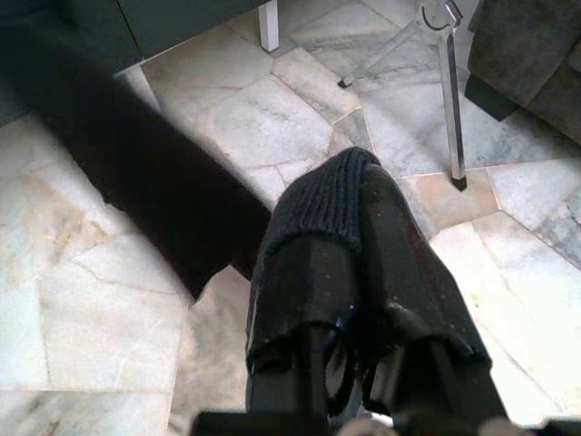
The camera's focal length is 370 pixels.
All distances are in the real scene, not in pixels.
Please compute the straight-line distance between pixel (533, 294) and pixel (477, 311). ~122 mm.
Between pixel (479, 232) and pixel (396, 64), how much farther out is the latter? ~235 mm.
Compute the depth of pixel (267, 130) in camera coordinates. ~935 mm.
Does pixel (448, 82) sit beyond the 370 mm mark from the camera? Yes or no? Yes.
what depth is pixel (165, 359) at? ~691 mm.
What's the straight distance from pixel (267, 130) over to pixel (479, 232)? ~550 mm.
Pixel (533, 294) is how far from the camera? ~733 mm.
